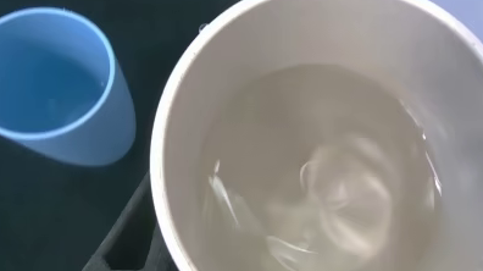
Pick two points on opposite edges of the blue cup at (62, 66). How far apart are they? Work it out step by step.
Physical span: about 7.9 cm
Opposite edges: (27, 146), (84, 19)
Span in pixels = sqrt((84 - 27)^2 + (146 - 19)^2) = 139 px
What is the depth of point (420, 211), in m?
0.107
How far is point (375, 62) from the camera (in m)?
0.103
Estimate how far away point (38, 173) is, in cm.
29.5
